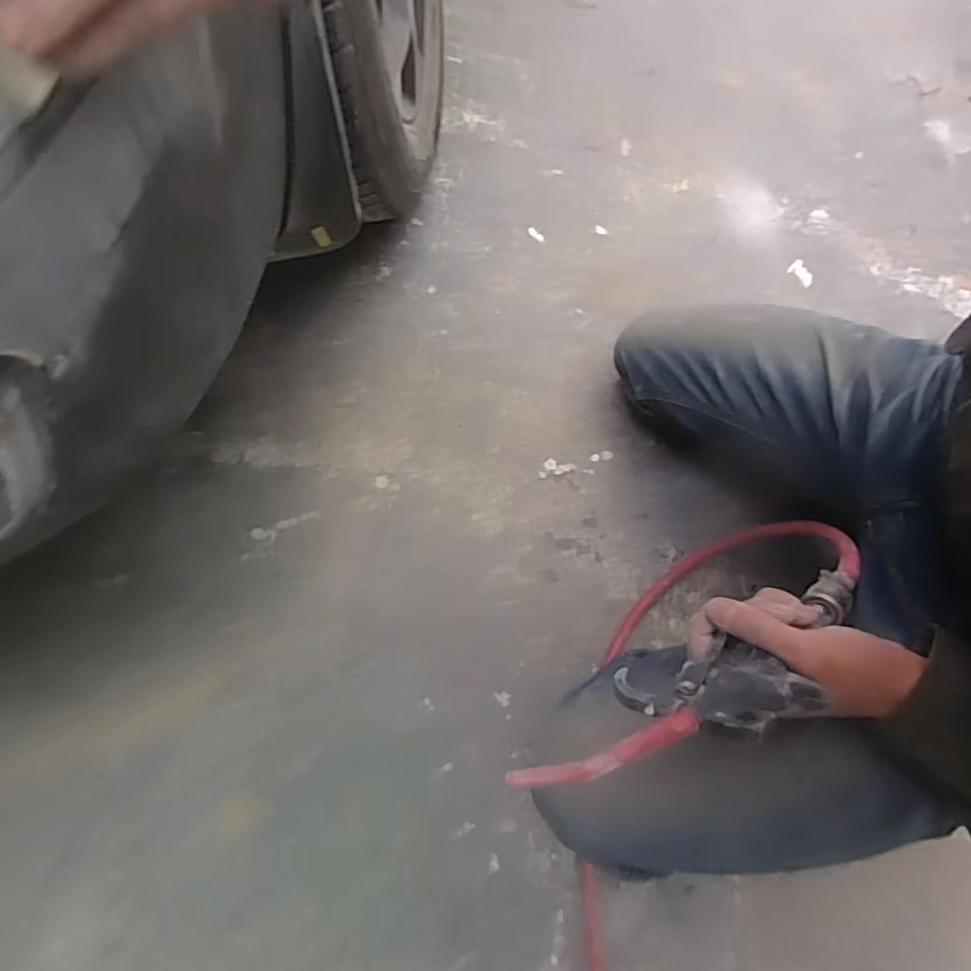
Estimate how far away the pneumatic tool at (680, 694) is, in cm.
35.1
